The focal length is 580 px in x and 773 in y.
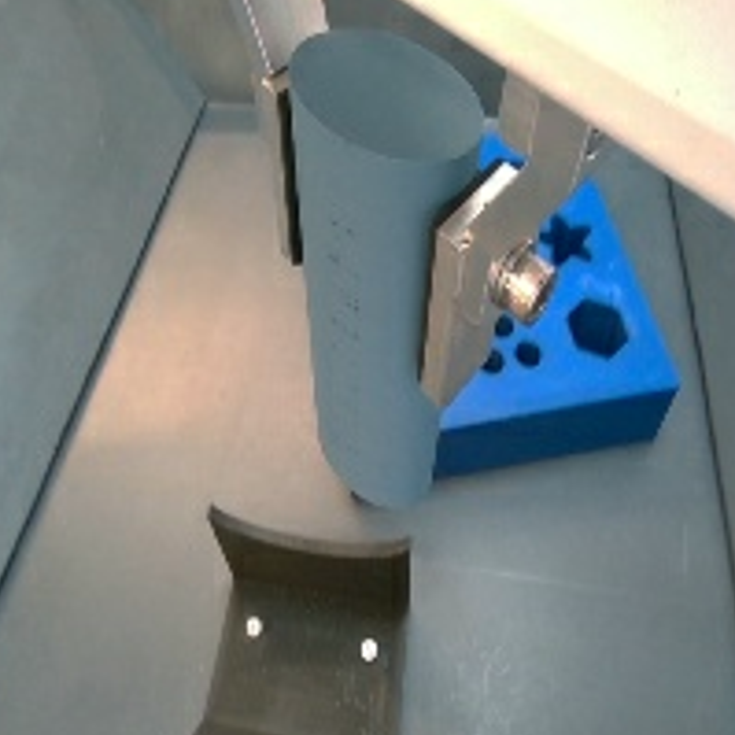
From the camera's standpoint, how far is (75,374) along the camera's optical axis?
470 mm

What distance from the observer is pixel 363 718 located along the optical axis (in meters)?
0.340

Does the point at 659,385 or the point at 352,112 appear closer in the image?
the point at 352,112

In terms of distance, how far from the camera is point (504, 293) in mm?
110

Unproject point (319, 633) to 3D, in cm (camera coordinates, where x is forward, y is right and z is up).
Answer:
(36.5, -3.1, -12.9)

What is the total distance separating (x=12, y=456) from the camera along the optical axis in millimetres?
420

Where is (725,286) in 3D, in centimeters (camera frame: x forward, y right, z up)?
(46.5, 28.4, 4.8)

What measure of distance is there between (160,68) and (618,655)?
1.977ft

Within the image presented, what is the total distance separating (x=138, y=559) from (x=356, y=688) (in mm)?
172

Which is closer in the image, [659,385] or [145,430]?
[659,385]

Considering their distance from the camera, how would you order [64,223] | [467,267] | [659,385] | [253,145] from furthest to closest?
[253,145] → [64,223] → [659,385] → [467,267]

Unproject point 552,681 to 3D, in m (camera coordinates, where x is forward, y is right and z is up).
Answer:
(0.352, 0.115, -0.146)

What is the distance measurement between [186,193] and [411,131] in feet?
1.725

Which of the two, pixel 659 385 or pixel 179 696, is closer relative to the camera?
pixel 179 696

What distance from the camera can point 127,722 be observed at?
34.9 cm

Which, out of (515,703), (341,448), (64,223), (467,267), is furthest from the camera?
(64,223)

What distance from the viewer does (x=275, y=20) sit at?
12.7 centimetres

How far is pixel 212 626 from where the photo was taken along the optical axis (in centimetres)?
37.6

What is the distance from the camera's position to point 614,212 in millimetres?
546

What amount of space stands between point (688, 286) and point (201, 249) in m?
0.436

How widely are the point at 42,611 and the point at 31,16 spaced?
41.3cm

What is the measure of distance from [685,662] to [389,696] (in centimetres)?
18.5

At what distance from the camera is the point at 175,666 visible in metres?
0.364
